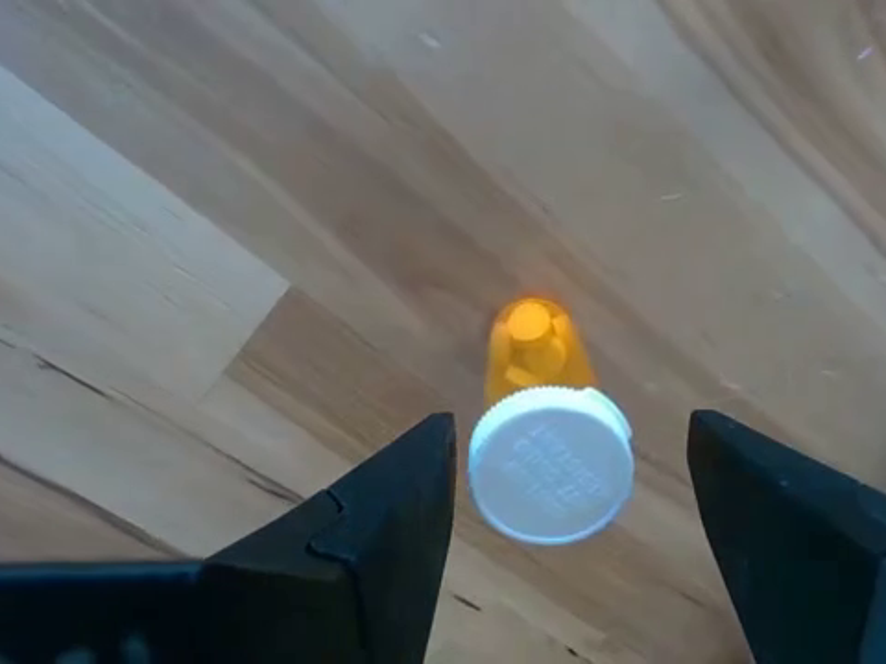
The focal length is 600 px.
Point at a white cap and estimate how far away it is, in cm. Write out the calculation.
Pixel: (552, 436)
Endpoints: (469, 465), (632, 465)
Span in pixels = 632 − 469 = 163 px
Physical span ≈ 2.4 cm
Distance from the camera = focal length × physical span / span in pixels = 600 × 2.4 / 163 = 8.8 cm
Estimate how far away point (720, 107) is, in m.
0.130
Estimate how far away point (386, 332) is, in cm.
14.6
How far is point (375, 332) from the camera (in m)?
0.146
